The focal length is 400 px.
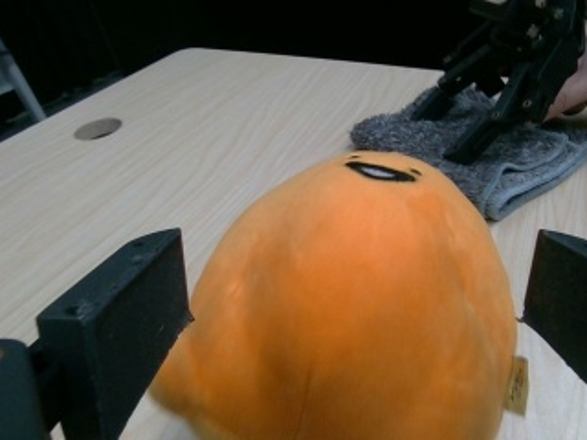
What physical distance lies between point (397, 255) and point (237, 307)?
0.041m

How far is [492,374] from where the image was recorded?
0.303 feet

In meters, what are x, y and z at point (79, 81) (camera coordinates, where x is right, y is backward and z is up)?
(-1.093, -2.112, 0.711)

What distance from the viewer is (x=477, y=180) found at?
27.1 cm

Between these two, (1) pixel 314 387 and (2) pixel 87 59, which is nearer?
(1) pixel 314 387

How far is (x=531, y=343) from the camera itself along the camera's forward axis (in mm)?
200

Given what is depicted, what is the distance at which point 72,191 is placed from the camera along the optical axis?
0.359m

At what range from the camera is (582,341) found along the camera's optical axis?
80 mm

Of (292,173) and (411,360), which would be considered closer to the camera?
(411,360)

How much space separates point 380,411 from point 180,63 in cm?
59.4

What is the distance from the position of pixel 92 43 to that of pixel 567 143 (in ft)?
7.496

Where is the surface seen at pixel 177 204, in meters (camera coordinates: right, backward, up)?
(-0.093, -0.328, 0.013)

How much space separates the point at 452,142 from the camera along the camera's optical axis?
1.023 feet

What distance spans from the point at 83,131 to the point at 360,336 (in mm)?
456

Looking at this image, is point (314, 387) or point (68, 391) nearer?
point (68, 391)

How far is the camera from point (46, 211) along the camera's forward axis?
341 mm

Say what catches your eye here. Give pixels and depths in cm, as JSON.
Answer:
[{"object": "toy", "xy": [345, 303], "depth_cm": 8.3}]

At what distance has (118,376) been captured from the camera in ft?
0.230
